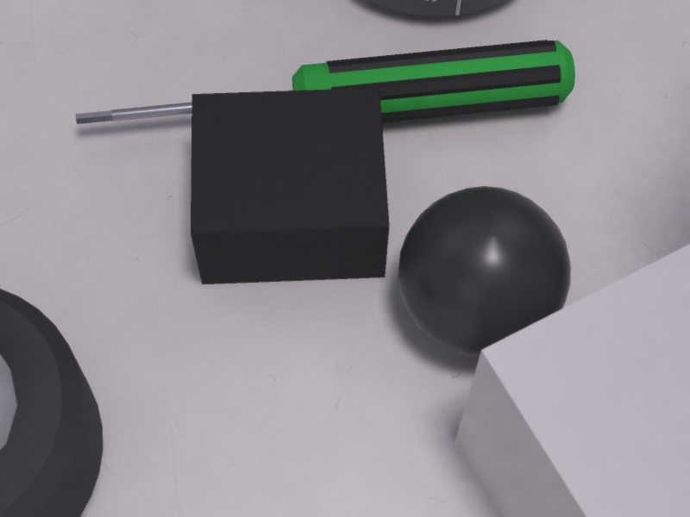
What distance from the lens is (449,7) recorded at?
1.169 feet

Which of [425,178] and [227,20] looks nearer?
[425,178]

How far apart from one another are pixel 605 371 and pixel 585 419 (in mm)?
11

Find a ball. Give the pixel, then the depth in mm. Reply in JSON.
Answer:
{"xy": [482, 268], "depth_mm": 285}

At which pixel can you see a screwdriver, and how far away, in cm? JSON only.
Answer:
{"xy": [427, 82], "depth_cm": 33.5}

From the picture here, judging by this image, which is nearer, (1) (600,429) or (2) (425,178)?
(1) (600,429)

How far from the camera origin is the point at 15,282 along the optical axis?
0.33 metres

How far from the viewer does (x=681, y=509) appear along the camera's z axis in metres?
0.24

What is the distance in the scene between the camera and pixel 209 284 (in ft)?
1.07

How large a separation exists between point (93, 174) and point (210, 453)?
88 millimetres

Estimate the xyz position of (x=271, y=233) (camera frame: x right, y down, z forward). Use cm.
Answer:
(-1.8, -0.6, 30.2)

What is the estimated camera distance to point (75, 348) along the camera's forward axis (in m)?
0.32

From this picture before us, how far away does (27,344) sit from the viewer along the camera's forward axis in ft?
0.92

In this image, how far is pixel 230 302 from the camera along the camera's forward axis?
32.5 centimetres

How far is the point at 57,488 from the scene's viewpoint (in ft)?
0.89

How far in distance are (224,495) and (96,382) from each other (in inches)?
1.79

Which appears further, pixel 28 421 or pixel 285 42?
pixel 285 42

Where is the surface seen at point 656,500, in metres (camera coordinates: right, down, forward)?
(0.061, 0.047, 0.238)

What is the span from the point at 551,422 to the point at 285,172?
0.329ft
